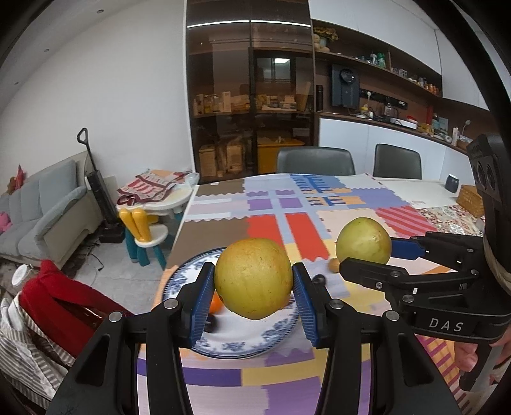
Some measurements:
Compared with 7 cm, is the yellow-orange round fruit at [252, 270] narrower? Answer yes or no. Yes
Using the blue-patterned white plate at [238, 337] as the anchor, which vertical direction in the image is the yellow-orange round fruit at [252, 270]? Answer up or down. Up
